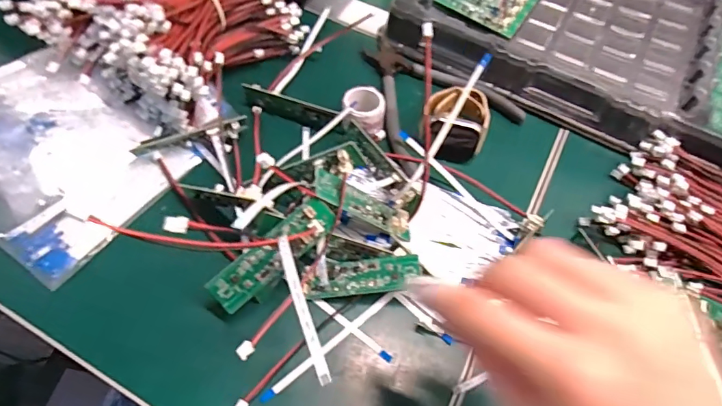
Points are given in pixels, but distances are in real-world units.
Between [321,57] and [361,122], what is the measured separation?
3.57 inches

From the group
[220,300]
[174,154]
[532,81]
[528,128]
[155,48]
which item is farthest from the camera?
[528,128]

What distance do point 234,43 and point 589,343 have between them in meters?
0.330

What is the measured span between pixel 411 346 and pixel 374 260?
0.057 m

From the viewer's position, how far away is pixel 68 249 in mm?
288

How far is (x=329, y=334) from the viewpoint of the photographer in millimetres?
277

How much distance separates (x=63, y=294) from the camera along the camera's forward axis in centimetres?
27.5

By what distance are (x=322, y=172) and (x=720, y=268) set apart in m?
0.272

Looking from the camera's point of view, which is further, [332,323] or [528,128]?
[528,128]

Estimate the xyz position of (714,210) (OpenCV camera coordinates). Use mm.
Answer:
(243, 5, 309)

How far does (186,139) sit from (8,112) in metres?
0.116

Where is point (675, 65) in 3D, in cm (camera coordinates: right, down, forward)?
(29.2, -12.8, 41.8)

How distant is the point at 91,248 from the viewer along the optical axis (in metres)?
0.293

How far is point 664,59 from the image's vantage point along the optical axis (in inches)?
16.71

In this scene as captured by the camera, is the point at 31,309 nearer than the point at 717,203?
Yes

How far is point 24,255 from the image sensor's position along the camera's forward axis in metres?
0.281

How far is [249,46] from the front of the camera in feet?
1.228

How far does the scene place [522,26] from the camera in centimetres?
43.8

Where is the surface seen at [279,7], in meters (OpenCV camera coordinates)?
(-0.068, -0.164, 0.376)

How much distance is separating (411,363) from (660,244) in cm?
18.7

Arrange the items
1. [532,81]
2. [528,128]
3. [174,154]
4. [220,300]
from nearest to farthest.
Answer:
[220,300] < [174,154] < [532,81] < [528,128]

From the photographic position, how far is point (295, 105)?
1.158 ft

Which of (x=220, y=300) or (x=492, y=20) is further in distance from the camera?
(x=492, y=20)
